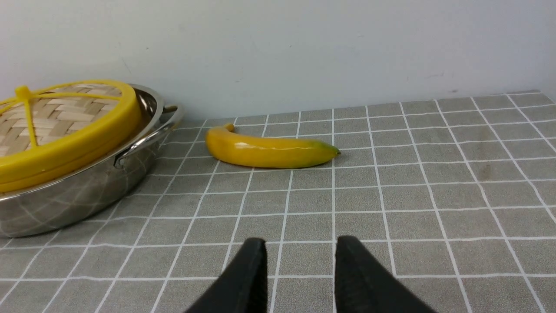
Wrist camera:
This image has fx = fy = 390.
the pot at column 77, row 195-to-point at column 392, row 34 depth gap: 14.5 centimeters
the point at column 58, row 105 distance from viewpoint: 43.5 centimeters
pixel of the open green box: open green box not found
the point at column 331, row 269 distance to camera: 33.4 centimeters
